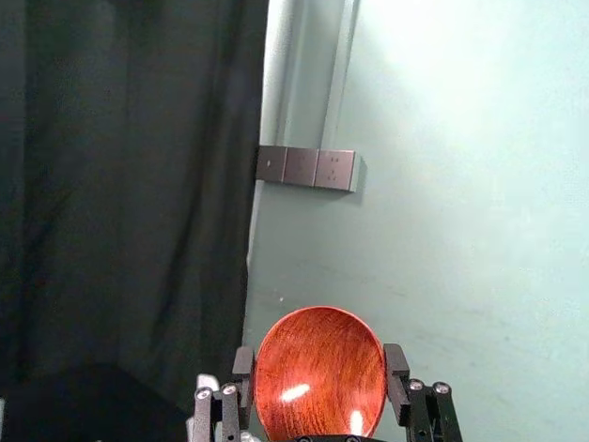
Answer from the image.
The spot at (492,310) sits 678 mm from the camera.
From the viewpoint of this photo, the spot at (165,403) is 722 mm away.
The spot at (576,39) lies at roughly 613 mm from the camera.
